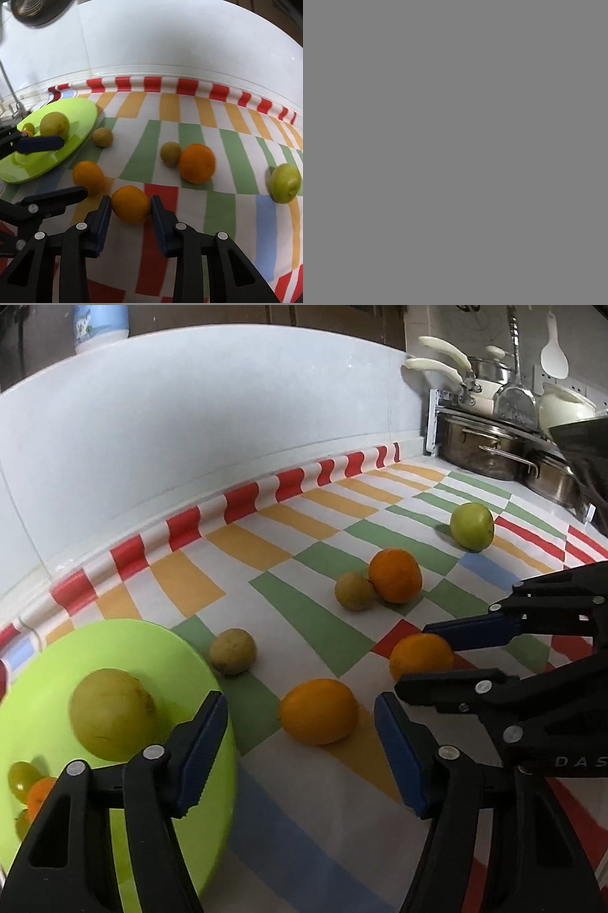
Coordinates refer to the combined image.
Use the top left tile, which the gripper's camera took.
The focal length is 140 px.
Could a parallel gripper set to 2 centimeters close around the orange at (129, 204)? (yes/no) No
